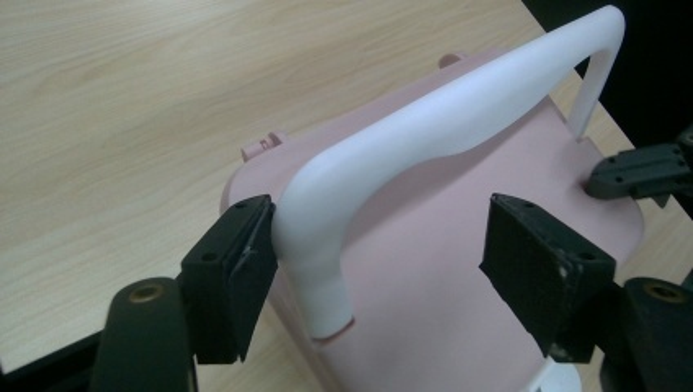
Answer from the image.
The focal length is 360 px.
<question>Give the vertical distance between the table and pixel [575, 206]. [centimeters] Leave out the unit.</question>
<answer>15.6</answer>
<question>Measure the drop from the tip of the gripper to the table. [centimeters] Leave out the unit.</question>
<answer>19.3</answer>
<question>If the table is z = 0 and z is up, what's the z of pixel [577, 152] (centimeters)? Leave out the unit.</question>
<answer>15.6</answer>
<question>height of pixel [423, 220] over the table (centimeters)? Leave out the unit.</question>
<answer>15.7</answer>
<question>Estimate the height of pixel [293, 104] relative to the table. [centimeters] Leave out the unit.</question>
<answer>0.0</answer>
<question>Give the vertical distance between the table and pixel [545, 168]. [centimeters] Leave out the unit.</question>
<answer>15.6</answer>
